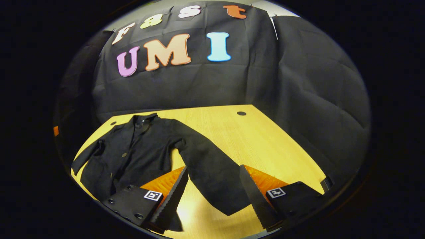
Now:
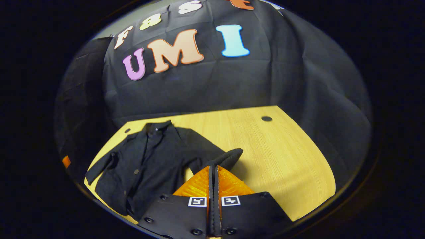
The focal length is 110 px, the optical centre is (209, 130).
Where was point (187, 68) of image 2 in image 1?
[175, 69]
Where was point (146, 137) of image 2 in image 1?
[133, 126]
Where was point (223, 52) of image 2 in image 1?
[209, 57]
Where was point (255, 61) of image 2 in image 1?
[234, 66]
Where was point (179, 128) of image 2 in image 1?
[165, 119]
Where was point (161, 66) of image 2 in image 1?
[152, 65]
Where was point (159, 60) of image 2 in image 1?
[151, 59]
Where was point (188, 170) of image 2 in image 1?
[175, 149]
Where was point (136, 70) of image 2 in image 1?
[128, 67]
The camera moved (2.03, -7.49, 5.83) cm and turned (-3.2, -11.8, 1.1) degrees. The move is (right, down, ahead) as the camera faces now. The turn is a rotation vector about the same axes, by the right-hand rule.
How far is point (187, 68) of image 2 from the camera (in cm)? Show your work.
In image 1: (175, 69)
Lens distortion: too large to triangulate
Depth by eye ≈ 56.5 cm
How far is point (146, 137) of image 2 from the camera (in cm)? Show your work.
In image 1: (133, 126)
Lens distortion: too large to triangulate
Depth by eye ≈ 43.9 cm
